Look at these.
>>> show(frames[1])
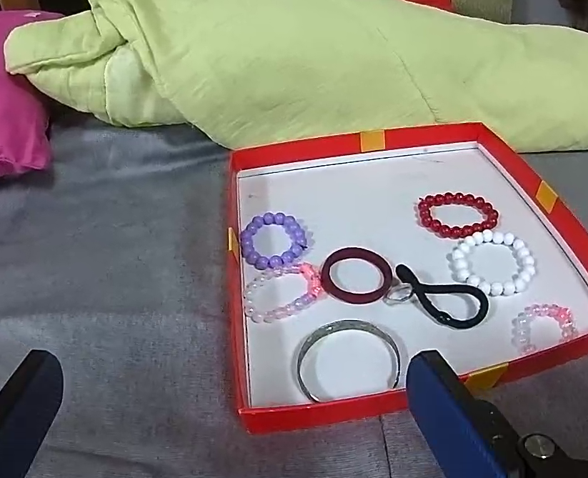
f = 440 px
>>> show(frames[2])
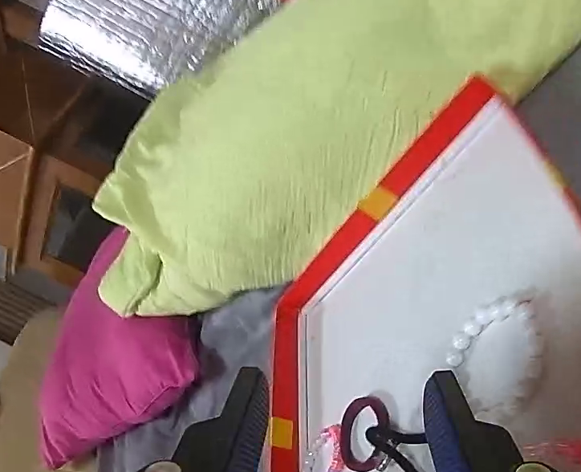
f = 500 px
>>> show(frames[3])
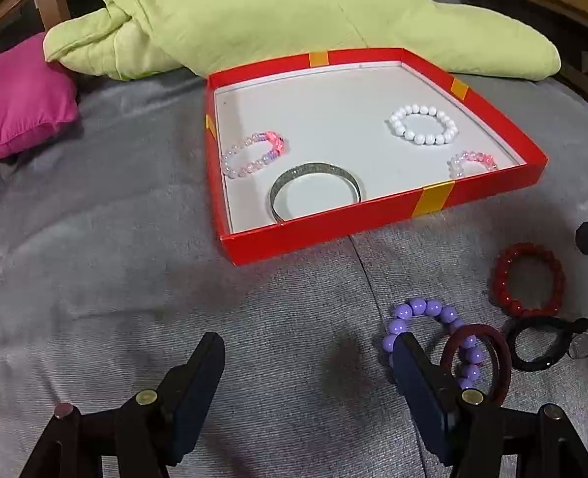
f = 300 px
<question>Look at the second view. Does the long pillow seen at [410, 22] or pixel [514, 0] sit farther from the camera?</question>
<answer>long pillow seen at [410, 22]</answer>
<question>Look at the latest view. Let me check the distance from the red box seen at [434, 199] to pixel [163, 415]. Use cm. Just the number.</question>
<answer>18.6</answer>
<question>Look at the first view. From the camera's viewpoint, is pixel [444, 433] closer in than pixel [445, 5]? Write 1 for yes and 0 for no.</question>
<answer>1</answer>
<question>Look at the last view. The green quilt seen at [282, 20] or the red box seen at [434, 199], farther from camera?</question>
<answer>green quilt</answer>
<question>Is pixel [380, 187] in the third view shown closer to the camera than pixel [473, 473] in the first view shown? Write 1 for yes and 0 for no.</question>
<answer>0</answer>
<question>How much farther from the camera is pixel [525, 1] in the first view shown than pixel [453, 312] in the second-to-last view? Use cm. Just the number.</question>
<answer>63.2</answer>
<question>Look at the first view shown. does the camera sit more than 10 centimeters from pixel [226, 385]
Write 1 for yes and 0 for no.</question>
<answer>1</answer>
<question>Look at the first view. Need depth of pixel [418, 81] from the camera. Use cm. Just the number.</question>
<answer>41.6</answer>
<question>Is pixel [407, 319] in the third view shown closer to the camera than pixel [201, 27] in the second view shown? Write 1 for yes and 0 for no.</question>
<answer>1</answer>
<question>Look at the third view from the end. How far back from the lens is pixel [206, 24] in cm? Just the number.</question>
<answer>39.1</answer>
